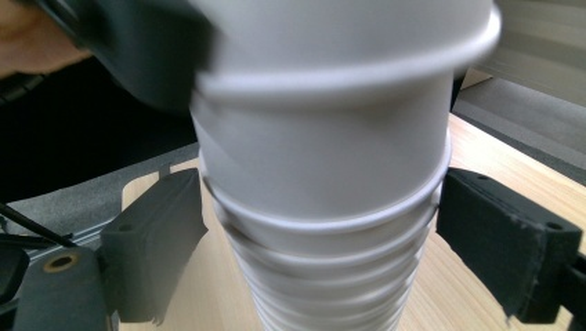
The nearer to the camera, of the spot at 577,159 and the spot at 405,197, is the spot at 405,197.
The nearer to the camera, of the spot at 118,237 and the spot at 44,179, is the spot at 118,237.
The nearer to the camera, of the spot at 314,275 and the spot at 557,228, is the spot at 557,228.
The spot at 405,197 lies at a distance from the spot at 44,179 of about 1682mm.
